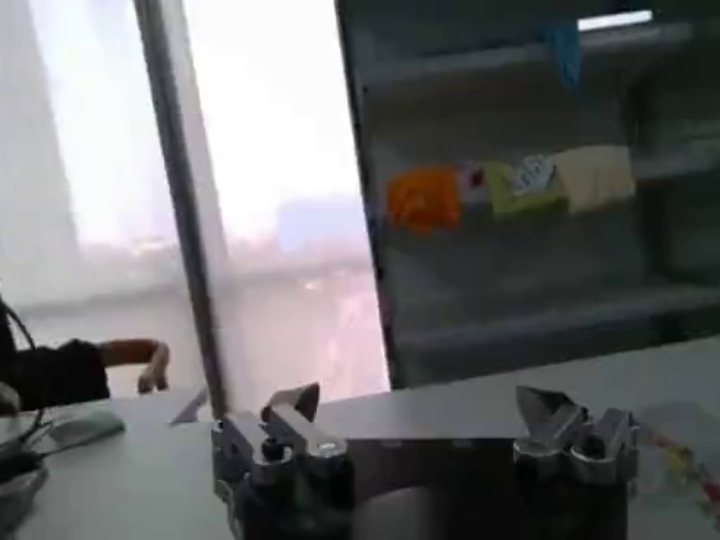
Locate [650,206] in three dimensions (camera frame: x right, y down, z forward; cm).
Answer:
(95.8, -21.0, 153.2)

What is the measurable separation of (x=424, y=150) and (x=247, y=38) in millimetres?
781

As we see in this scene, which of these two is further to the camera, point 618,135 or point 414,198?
point 618,135

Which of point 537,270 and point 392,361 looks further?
point 537,270

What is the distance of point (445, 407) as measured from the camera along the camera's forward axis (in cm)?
64.1

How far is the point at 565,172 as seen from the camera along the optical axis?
121.1 centimetres

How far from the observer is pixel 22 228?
190.6 centimetres

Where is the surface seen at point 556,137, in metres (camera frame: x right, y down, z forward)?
(0.663, -0.446, 1.590)

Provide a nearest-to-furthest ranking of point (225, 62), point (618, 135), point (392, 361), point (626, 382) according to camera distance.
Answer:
1. point (626, 382)
2. point (392, 361)
3. point (618, 135)
4. point (225, 62)

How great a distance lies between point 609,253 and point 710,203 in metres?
0.371

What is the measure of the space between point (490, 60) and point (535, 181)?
33.1 cm

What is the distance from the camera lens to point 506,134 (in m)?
1.593

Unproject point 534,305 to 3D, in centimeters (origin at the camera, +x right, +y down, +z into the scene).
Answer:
(51.1, 10.5, 138.0)

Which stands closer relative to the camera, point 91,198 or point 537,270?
point 537,270

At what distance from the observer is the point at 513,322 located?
124.7 centimetres

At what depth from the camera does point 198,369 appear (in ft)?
6.319

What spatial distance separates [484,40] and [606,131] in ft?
1.671

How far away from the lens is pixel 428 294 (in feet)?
5.304

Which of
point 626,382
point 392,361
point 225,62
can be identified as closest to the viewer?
point 626,382

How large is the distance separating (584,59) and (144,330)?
69.97 inches

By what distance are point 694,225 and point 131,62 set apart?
1.975m

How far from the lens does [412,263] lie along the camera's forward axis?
63.36 inches

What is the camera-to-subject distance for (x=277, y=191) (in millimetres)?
1825
